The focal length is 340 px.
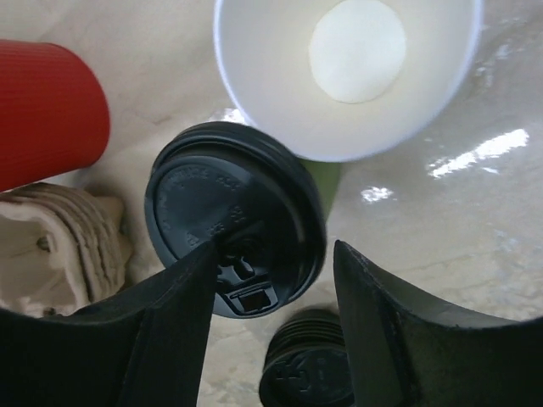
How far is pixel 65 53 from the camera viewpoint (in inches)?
10.25

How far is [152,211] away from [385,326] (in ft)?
0.37

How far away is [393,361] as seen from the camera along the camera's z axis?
7.2cm

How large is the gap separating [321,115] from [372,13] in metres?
0.09

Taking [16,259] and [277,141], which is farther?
[16,259]

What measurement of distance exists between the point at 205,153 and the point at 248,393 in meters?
0.32

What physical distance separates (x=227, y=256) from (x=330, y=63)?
0.467ft

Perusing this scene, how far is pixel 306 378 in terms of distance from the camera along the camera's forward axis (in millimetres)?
271

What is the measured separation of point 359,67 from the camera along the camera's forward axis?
20.9 cm

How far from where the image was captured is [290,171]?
0.13 meters

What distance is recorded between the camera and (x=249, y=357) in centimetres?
33.5

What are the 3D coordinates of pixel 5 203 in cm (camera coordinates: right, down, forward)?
(-19.5, -0.4, 23.5)

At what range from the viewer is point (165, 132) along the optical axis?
270mm

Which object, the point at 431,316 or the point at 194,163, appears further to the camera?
the point at 194,163

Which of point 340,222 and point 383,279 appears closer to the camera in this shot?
point 383,279

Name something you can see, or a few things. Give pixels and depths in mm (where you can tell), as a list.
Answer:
- black lid (222, 212): 138 mm
- green paper cup (329, 181)

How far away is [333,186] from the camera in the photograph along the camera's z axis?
0.24 m

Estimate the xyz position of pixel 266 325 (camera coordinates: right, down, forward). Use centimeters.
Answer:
(-1.1, 10.9, 31.3)
